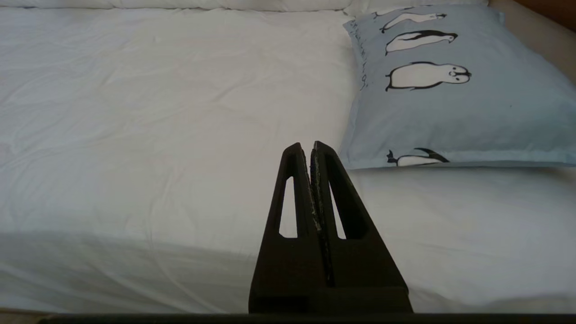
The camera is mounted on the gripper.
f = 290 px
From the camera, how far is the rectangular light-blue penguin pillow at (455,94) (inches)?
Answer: Roughly 16.0 in
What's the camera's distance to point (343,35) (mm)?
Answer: Roughly 910 mm
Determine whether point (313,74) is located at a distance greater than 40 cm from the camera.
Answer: Yes
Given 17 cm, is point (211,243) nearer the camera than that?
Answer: No
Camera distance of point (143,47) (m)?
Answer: Roughly 0.831 m
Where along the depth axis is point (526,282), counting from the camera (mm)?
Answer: Roughly 354 mm
